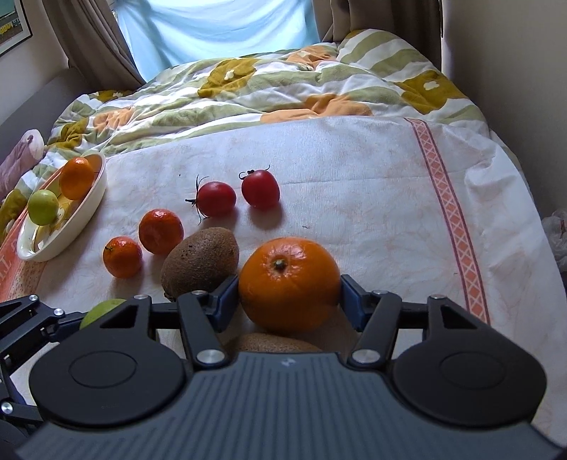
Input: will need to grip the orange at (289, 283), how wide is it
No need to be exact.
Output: 5 centimeters
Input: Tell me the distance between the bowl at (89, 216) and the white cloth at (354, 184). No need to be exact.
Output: 30 centimeters
